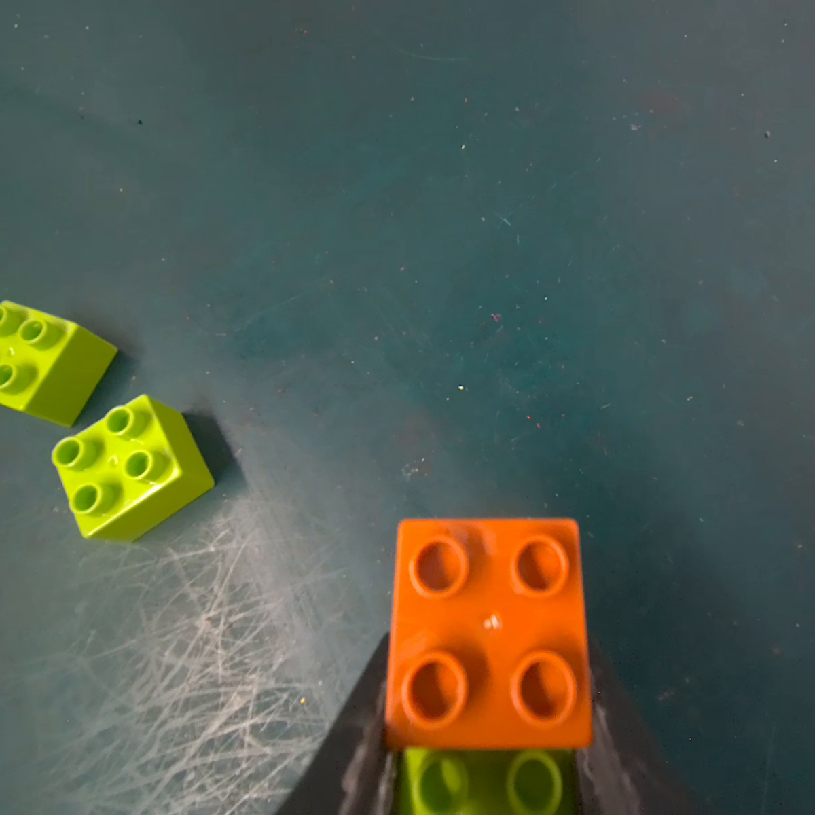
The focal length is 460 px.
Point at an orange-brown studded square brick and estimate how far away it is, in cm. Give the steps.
Position in the image: (489, 672)
Opposite edges: (390, 634), (586, 634)
Size in the image = 586 - 390 = 196 px
Physical size ≈ 3.0 cm
Depth = focal length * physical size / size in the image = 460 * 3.0 / 196 = 7.0 cm
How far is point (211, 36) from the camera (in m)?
0.25
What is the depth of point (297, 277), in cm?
19.7
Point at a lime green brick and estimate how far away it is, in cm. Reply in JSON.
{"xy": [32, 363], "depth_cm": 16.2}
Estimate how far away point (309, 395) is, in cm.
17.8
